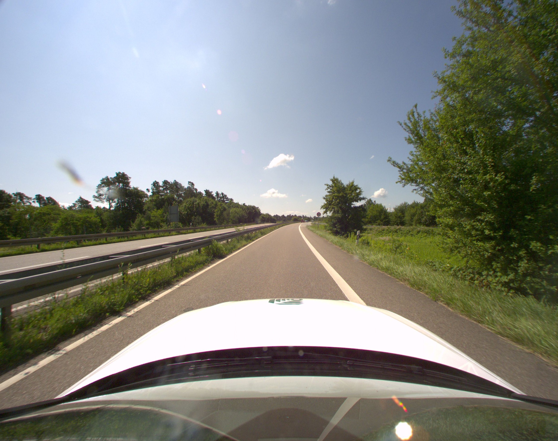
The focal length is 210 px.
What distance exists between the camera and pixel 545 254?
12.4ft

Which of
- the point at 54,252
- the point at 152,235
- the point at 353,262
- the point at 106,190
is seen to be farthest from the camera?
the point at 106,190

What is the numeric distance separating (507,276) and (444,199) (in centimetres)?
248

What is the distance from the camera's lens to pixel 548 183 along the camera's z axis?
150 inches

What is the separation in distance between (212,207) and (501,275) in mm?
72942

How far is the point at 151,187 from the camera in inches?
3084

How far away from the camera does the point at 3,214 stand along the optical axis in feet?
220

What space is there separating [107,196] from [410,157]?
316ft

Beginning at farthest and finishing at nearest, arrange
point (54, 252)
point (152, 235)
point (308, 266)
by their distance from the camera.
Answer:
1. point (152, 235)
2. point (54, 252)
3. point (308, 266)

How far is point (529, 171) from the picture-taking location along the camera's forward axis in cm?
396

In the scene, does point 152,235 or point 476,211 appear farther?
point 152,235

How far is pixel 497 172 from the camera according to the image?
4381mm

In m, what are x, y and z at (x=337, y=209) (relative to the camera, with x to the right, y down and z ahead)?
(5.44, -0.95, 20.96)

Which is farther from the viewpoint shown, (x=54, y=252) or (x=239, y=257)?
(x=54, y=252)

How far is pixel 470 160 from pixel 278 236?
53.4 ft

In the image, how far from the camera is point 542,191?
394 cm

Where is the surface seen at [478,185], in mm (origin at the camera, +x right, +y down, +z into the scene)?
(4216, -712, 4513)

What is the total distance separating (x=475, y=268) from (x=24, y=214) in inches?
4317

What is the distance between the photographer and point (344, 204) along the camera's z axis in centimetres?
1995

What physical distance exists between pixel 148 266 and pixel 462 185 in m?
8.59

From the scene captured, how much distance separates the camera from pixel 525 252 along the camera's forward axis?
16.0ft

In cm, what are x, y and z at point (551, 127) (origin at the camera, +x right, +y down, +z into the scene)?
(457, -153, 355)
